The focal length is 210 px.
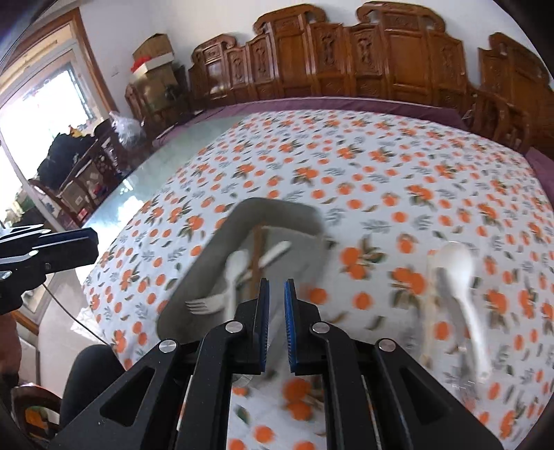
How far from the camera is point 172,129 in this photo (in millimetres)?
1391

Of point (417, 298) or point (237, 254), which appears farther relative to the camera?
point (237, 254)

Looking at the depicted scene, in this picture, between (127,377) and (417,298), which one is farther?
(417,298)

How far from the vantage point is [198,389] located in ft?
0.16

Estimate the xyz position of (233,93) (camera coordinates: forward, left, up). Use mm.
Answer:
(1403, 335, 1107)

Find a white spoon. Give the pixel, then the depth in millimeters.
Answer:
[233,273], 258 millimeters

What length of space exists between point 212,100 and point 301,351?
1.99 metres

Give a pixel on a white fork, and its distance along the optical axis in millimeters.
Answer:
[204,304], 238 millimeters

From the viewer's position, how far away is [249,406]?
0.16m

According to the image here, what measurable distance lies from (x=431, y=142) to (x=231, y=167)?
482mm

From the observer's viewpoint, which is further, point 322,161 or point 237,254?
point 322,161

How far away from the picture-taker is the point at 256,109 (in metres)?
1.16

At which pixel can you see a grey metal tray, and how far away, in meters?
(277, 214), 0.282 meters

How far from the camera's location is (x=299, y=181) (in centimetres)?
37.0

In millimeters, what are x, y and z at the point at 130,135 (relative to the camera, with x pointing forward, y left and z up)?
(1397, 1272, 860)

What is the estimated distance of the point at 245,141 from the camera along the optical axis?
0.56m

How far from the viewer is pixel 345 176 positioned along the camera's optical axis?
0.35m

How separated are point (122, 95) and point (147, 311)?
2332 mm

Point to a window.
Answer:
(38, 104)

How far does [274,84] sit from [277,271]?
1422 millimetres

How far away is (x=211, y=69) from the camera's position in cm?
133.9
